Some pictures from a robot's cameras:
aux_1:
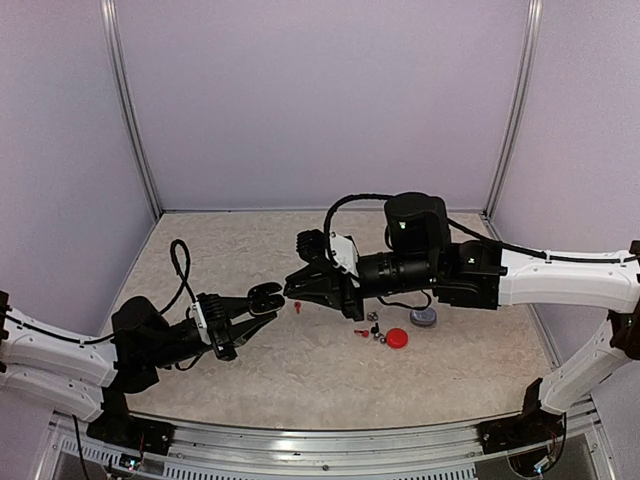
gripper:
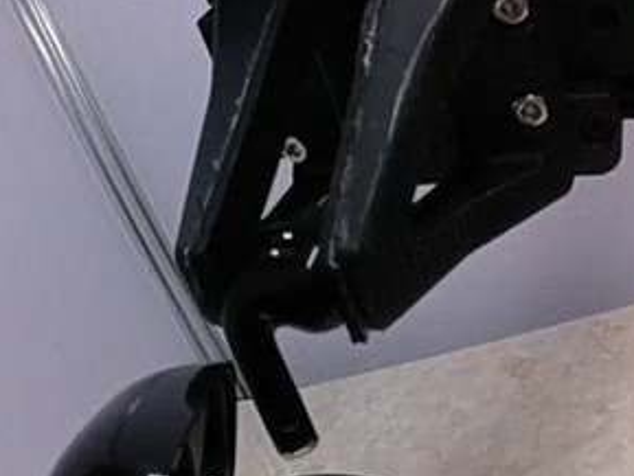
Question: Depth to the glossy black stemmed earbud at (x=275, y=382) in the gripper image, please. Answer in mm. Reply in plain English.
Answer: Relative to the camera, the glossy black stemmed earbud at (x=275, y=382) in the gripper image sits at a depth of 107 mm.

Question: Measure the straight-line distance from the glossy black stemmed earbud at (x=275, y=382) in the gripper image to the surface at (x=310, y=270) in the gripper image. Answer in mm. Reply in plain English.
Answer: Straight-line distance, the glossy black stemmed earbud at (x=275, y=382) in the gripper image to the surface at (x=310, y=270) in the gripper image: 18 mm.

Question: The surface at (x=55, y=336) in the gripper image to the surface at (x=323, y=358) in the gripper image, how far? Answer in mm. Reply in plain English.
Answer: The Euclidean distance from the surface at (x=55, y=336) in the gripper image to the surface at (x=323, y=358) in the gripper image measures 329 mm.

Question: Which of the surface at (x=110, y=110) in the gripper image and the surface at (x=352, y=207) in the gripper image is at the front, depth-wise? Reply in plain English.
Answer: Depth-wise, of the surface at (x=110, y=110) in the gripper image and the surface at (x=352, y=207) in the gripper image, the nearer is the surface at (x=352, y=207) in the gripper image.

